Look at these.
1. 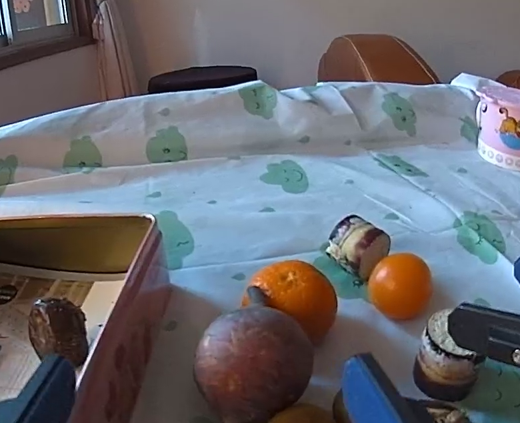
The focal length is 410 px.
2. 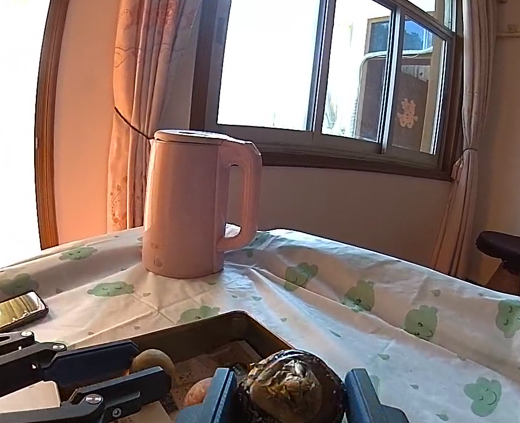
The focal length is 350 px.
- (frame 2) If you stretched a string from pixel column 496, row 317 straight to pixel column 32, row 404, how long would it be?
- Around 52.7 centimetres, point to point.
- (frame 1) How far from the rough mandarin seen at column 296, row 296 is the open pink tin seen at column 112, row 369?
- About 8.7 centimetres, straight-line.
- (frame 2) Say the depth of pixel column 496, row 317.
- About 35.5 centimetres from the camera.
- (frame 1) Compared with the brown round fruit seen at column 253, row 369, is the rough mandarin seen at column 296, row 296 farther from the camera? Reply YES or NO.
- YES
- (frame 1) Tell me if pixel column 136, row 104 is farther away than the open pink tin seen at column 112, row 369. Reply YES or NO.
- YES
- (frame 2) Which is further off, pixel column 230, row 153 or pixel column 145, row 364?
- Pixel column 230, row 153 is further.
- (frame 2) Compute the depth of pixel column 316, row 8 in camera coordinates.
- Roughly 147.5 centimetres.
